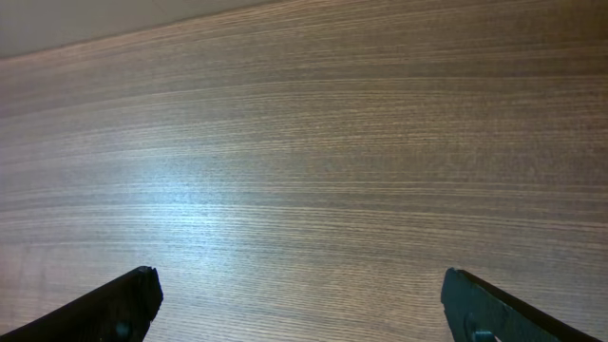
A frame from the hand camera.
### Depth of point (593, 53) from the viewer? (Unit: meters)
0.253 meters.

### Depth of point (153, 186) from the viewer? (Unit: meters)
0.345 meters.

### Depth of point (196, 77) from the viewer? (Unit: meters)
0.361 meters.

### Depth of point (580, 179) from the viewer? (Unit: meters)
0.237 meters.

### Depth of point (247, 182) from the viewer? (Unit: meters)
0.314 meters.

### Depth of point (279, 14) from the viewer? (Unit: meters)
0.346 meters.

